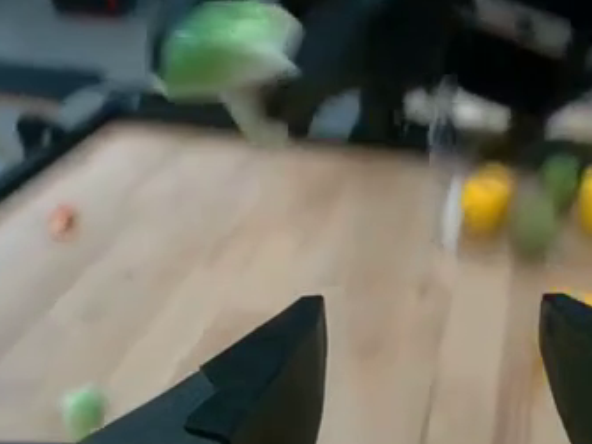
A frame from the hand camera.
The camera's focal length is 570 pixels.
camera range to the point at (181, 158): 726 mm.
which nearer the point at (405, 137) vs the point at (131, 4): The point at (405, 137).
depth reading for the point at (175, 213): 626 mm.
depth to the point at (373, 271): 523 mm.
3D distance between the point at (405, 137) and the point at (373, 271): 241 mm.
more remote of the point at (398, 161) and the point at (205, 69): The point at (398, 161).
